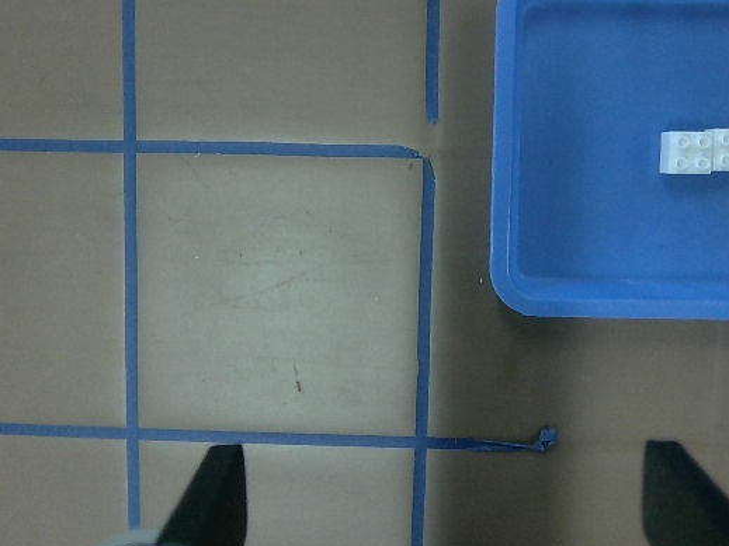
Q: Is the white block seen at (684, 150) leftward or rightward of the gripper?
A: right
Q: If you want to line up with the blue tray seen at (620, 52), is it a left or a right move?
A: right
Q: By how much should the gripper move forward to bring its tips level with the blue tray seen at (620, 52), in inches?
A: 14.4
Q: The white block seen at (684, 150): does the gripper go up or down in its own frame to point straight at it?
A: up
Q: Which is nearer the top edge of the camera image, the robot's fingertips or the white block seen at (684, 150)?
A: the white block seen at (684, 150)
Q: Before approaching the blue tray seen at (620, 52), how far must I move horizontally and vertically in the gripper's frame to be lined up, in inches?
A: right: 6.2, up: 5.7
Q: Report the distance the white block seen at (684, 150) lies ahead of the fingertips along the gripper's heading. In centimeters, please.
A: 34.3
